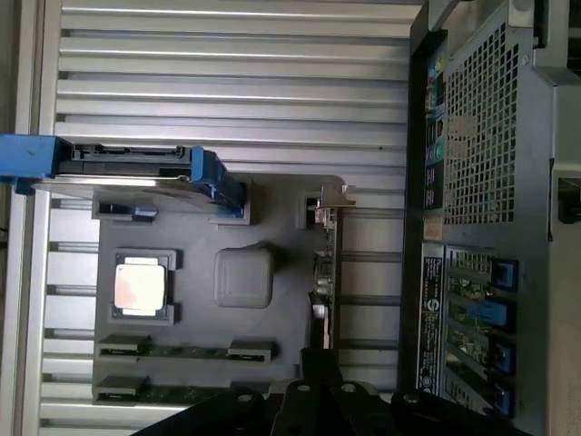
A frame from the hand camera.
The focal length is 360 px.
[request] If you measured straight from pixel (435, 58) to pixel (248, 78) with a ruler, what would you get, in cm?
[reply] About 16.3 cm.
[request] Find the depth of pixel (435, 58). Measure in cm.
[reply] About 29.2 cm.
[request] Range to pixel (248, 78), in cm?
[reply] About 33.1 cm.
